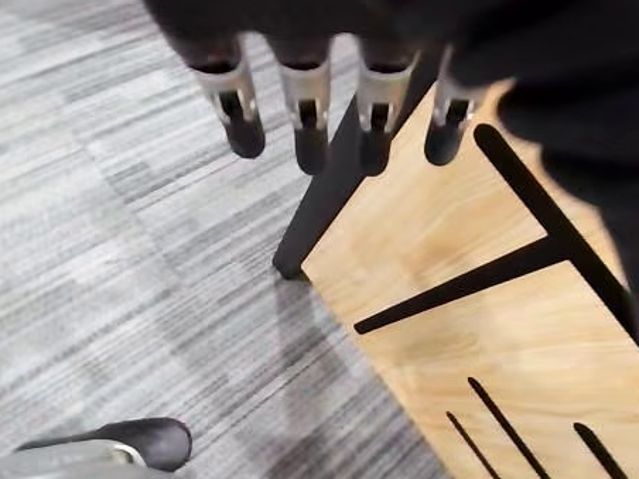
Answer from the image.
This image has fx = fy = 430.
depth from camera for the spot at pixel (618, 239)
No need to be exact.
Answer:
Roughly 6 cm from the viewpoint.
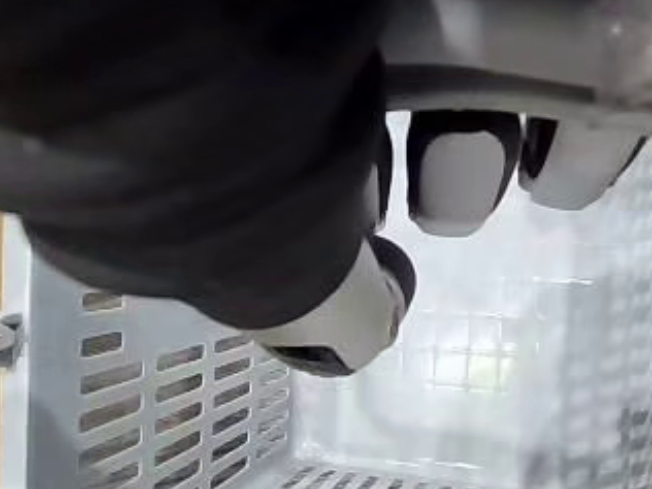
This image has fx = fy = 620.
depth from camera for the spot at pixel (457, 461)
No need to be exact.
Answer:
Roughly 38 cm from the viewpoint.
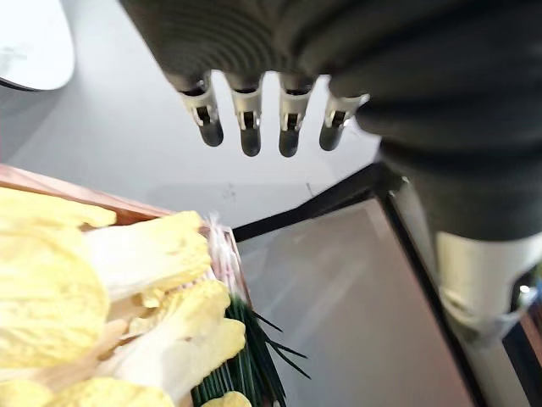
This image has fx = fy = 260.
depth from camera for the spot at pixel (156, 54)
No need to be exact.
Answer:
Roughly 9 cm from the viewpoint.
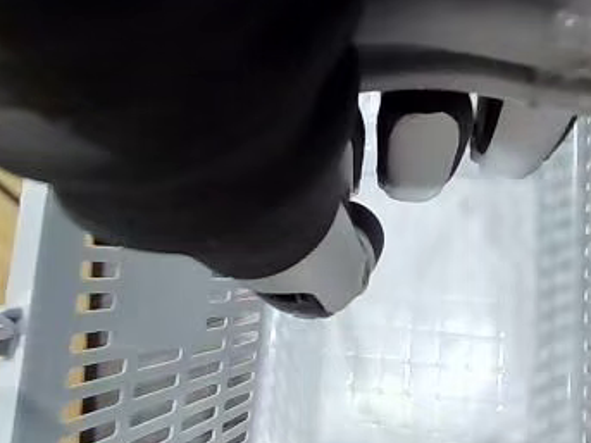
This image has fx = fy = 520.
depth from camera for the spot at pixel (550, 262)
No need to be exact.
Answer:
Roughly 33 cm from the viewpoint.
